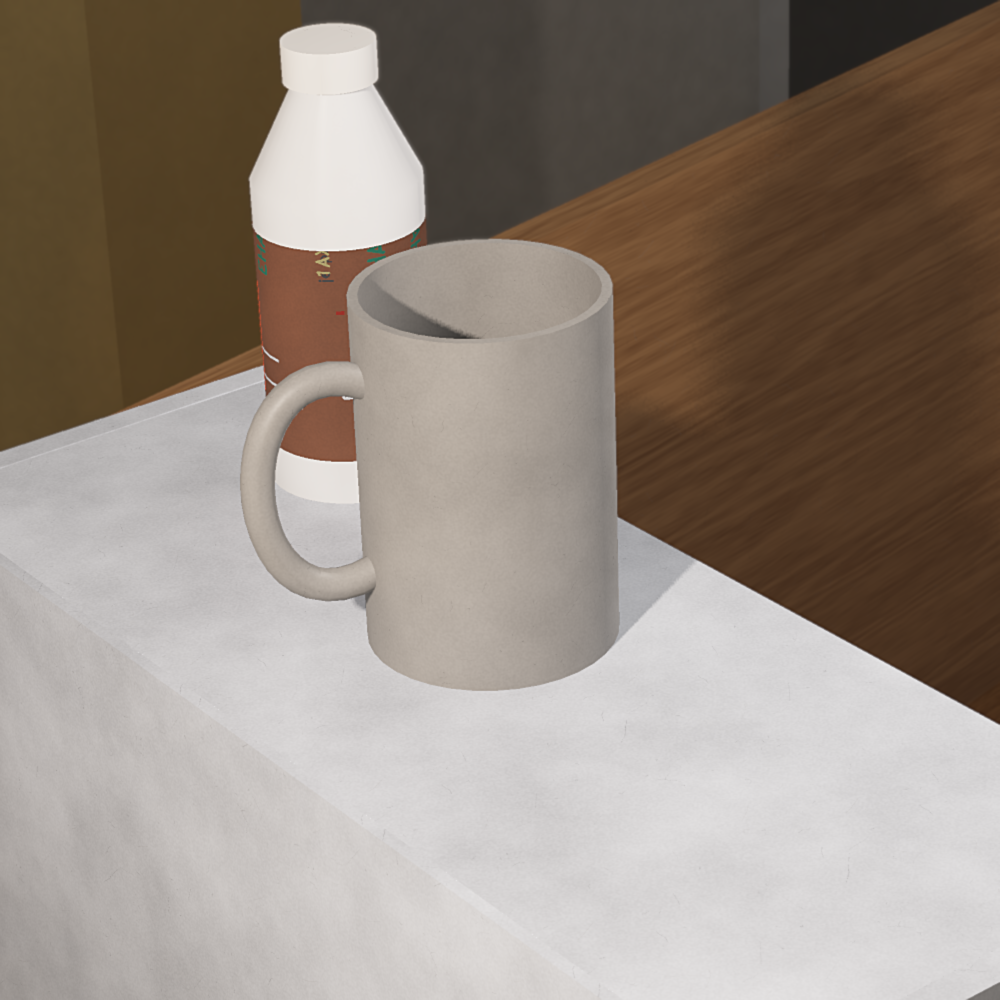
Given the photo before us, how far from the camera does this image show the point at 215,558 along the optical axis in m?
1.000

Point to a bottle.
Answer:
(326, 233)

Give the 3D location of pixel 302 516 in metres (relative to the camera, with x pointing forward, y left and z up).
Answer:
(1.024, 0.064, -0.005)

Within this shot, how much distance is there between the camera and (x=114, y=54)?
2225mm

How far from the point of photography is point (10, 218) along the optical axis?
233.5 centimetres

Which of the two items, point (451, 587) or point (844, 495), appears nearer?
point (451, 587)

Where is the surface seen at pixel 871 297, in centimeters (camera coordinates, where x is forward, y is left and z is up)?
(181.5, -21.2, 11.6)

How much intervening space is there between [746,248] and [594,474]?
0.815m

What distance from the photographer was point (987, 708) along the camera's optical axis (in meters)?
2.034

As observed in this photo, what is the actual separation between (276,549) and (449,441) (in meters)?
0.063

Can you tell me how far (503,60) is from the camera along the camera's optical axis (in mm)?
4969

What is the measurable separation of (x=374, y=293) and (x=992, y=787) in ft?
0.744

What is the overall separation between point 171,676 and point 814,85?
2293 mm

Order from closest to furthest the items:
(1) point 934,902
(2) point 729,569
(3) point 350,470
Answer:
1. (1) point 934,902
2. (3) point 350,470
3. (2) point 729,569

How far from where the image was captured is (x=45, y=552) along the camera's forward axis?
1.008 meters

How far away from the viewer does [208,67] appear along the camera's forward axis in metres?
2.299

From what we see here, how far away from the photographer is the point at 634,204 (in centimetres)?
161.8

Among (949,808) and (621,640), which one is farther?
(621,640)
